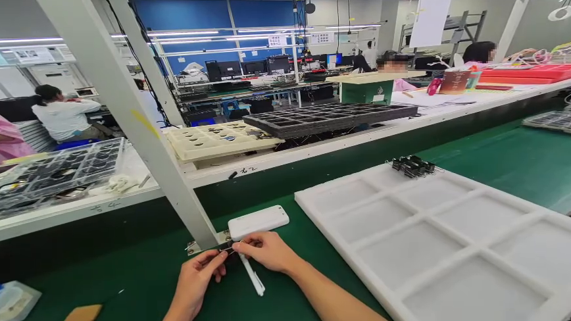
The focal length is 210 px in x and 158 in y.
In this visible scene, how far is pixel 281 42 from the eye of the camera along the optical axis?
9.976ft

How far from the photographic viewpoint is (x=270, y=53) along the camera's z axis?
3.091 meters

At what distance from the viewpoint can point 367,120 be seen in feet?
1.686

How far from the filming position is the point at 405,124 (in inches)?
25.98

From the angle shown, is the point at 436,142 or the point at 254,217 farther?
the point at 436,142

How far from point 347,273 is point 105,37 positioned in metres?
0.624

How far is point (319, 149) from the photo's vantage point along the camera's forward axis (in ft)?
1.775

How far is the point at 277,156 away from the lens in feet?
1.694

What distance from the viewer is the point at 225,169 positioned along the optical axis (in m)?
0.463

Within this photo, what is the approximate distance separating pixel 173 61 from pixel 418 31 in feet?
11.551

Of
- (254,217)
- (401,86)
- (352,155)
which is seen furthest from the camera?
(401,86)

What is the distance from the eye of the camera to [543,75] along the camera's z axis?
3.331 feet

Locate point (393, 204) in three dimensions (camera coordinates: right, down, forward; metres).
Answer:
(0.279, 0.145, 0.570)

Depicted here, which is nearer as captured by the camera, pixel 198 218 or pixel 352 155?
pixel 198 218

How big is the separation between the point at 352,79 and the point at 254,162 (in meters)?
0.567

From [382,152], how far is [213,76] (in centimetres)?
322.8

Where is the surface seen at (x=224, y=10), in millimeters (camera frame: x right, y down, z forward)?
(-1314, -4211, 3734)

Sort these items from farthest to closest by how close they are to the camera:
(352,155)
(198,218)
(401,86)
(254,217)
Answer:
(401,86) > (352,155) > (254,217) > (198,218)

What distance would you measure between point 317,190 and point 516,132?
1190 mm

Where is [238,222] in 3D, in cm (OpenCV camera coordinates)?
(-12.0, 20.5, 56.6)

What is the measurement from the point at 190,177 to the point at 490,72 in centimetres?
159.4

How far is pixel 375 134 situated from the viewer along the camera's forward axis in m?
0.599
